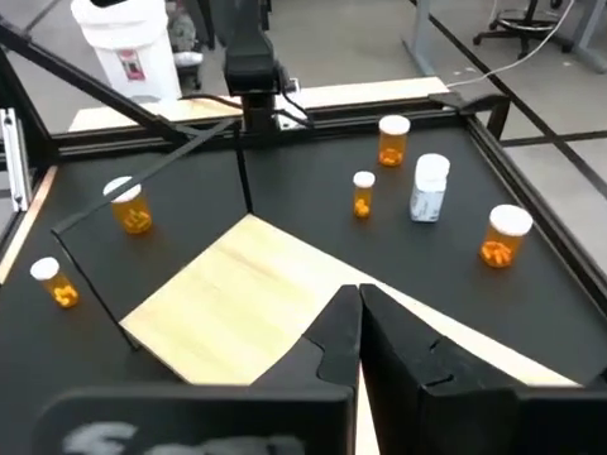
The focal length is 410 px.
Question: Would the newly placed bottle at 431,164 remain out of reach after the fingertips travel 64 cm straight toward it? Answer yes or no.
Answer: no

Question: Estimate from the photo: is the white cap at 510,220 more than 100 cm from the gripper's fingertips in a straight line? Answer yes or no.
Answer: no

